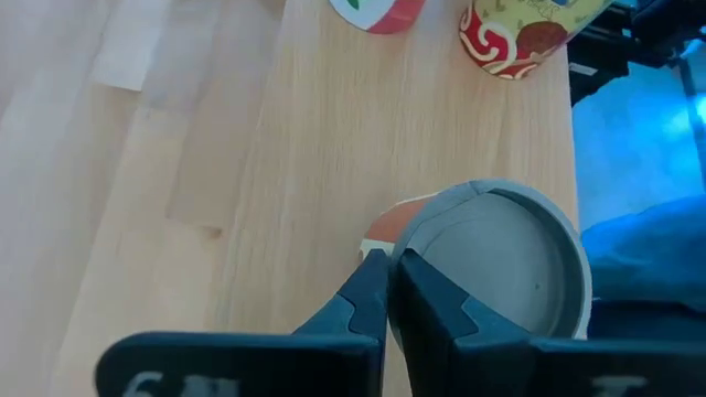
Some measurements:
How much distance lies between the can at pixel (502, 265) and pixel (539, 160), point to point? 12.9cm
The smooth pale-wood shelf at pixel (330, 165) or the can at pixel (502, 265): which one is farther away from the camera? the smooth pale-wood shelf
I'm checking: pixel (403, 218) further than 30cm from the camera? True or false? false
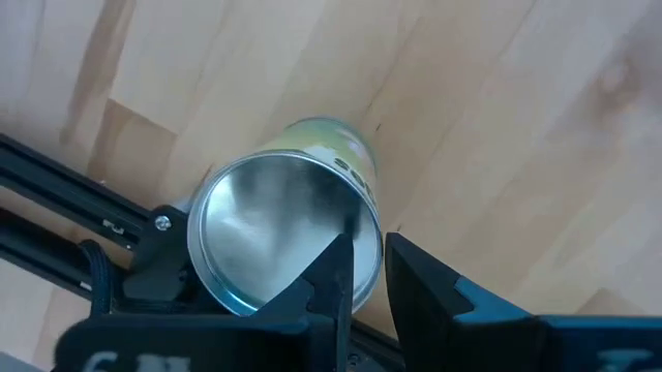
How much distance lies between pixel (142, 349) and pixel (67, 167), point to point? 24.6cm
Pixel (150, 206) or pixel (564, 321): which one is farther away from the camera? pixel (150, 206)
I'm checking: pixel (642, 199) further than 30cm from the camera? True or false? false
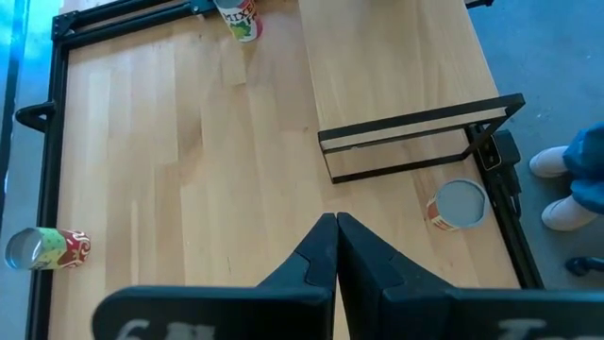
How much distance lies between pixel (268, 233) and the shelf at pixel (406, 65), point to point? 30.7cm
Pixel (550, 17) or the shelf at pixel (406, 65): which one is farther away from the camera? pixel (550, 17)
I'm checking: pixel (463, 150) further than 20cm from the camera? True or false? true
